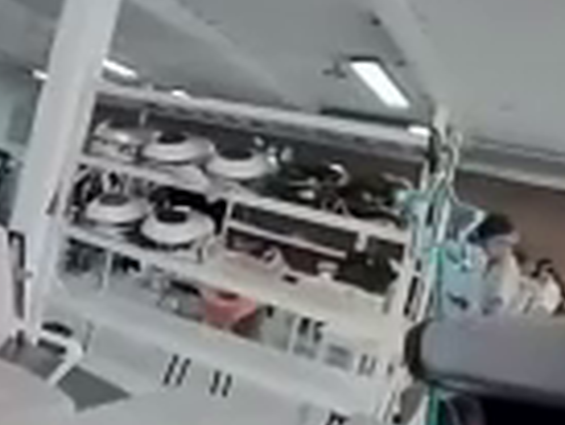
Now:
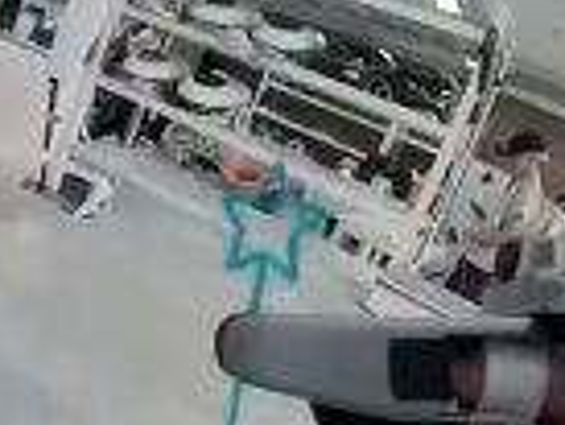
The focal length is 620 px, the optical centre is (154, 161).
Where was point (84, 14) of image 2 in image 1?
[43, 165]
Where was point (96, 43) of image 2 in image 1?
[58, 193]
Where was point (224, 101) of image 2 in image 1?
[189, 235]
